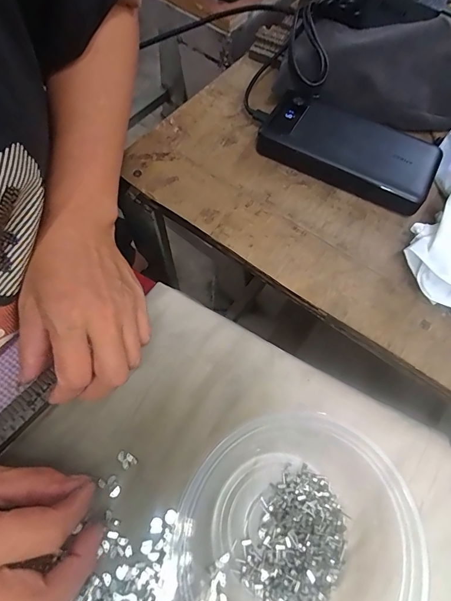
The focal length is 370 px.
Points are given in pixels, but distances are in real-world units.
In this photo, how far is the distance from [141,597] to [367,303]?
0.24 metres

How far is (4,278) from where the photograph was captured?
0.810 ft

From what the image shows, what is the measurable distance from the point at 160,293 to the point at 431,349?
21.7cm

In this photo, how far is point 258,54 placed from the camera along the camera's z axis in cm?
39.0

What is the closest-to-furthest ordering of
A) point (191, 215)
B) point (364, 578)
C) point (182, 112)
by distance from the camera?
point (364, 578) < point (191, 215) < point (182, 112)

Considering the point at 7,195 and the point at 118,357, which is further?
the point at 118,357

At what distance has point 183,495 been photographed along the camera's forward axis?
25.6 centimetres

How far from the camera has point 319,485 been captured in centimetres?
26.3

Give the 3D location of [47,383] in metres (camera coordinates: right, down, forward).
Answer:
(-0.125, 0.058, 0.278)

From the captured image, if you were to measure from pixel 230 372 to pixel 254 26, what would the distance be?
49.8 centimetres

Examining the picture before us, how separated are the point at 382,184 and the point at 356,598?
11.50 inches

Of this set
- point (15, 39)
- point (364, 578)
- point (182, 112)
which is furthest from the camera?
point (182, 112)

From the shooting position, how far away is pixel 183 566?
0.794ft

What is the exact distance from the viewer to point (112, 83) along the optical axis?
0.899 ft

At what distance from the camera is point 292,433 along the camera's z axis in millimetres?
268

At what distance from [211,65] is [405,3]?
11.60 inches

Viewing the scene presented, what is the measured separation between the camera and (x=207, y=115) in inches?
14.17

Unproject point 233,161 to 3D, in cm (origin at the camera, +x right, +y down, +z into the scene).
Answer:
(0.8, -12.9, 33.6)

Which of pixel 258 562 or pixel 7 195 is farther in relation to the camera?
pixel 258 562

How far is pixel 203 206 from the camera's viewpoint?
0.32m

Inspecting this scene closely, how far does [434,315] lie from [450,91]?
8.64 inches

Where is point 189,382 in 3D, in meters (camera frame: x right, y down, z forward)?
(-0.026, 0.061, 0.289)

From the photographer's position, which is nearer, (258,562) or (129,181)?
(258,562)
